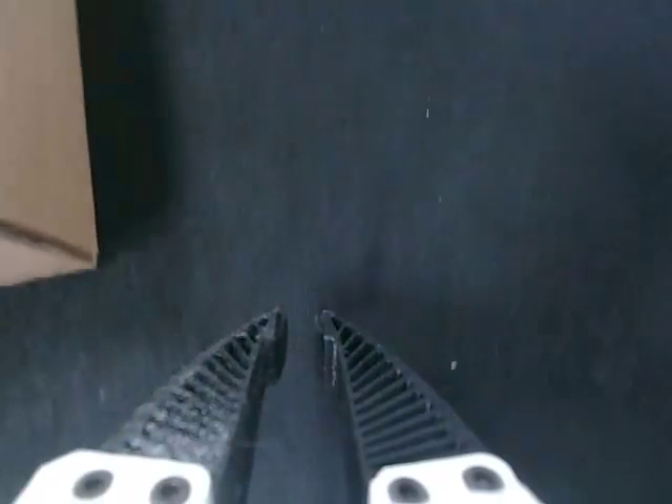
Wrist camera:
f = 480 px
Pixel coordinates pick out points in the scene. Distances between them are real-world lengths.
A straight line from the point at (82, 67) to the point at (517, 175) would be 167 mm long.
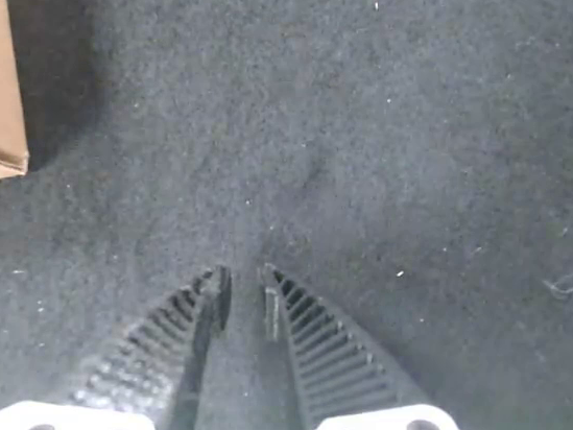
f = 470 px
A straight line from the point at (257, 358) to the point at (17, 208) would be 98 mm long.
